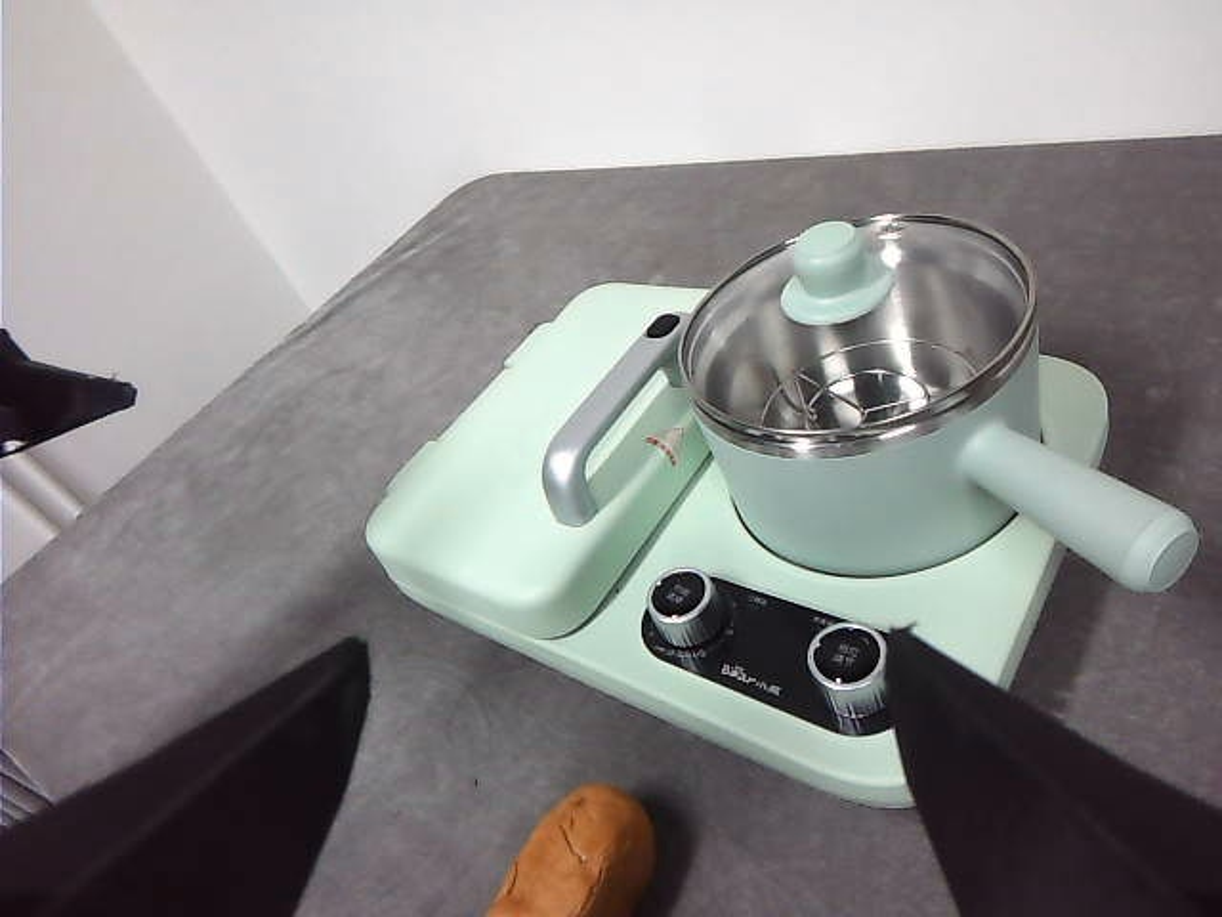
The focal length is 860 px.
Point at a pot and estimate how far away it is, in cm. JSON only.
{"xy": [833, 438], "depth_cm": 34.6}
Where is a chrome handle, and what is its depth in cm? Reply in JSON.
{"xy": [566, 486], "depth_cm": 43.3}
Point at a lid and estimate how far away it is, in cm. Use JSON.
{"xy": [875, 325], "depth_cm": 39.5}
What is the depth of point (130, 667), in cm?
64.0
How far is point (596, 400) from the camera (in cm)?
45.3
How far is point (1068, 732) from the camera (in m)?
0.093
